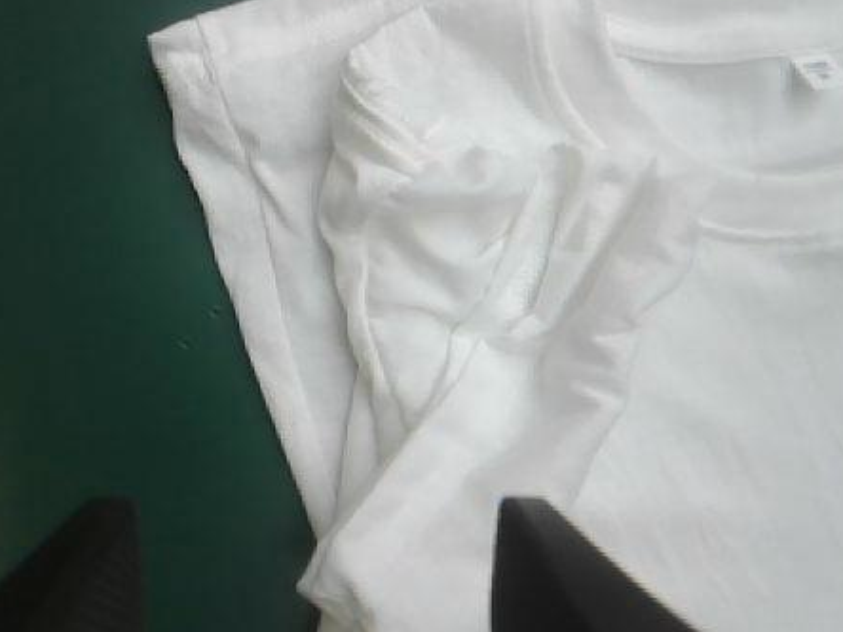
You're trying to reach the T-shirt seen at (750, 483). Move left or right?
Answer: right
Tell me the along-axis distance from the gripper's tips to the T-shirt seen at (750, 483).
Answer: roughly 16.0 centimeters
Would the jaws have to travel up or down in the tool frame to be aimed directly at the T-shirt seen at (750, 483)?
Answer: down
